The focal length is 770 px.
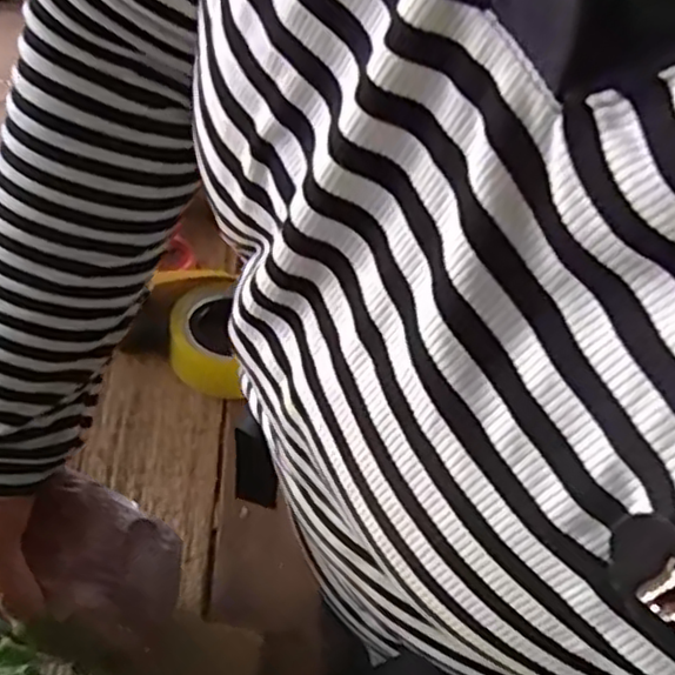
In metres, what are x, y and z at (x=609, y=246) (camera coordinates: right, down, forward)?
(0.051, -0.017, 0.161)

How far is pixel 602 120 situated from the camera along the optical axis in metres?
0.16

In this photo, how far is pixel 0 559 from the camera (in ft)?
1.25

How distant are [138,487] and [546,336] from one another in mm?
507

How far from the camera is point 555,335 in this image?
170 mm

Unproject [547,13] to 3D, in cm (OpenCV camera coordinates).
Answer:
(3.7, -5.8, 15.6)

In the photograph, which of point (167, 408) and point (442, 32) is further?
point (167, 408)

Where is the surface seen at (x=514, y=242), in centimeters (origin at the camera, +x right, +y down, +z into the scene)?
(3.6, -1.9, 17.1)

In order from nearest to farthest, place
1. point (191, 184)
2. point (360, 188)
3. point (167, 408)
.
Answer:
1. point (360, 188)
2. point (191, 184)
3. point (167, 408)

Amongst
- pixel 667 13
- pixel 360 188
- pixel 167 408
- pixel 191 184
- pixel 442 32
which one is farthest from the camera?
pixel 167 408

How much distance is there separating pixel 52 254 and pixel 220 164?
15.5 centimetres

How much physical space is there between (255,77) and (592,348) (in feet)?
0.40

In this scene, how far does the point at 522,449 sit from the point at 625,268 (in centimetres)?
4.3

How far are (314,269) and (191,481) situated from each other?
457 mm

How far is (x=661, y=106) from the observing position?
150 millimetres

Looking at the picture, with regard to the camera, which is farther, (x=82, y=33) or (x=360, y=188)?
(x=82, y=33)

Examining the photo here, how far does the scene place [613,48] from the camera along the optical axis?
0.15 meters

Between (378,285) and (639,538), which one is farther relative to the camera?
(378,285)

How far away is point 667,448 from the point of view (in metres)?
0.16

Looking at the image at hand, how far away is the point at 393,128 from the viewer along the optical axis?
18.5cm

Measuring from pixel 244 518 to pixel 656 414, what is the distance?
0.50 m

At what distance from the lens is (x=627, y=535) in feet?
0.54

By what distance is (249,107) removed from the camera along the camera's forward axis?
0.750ft
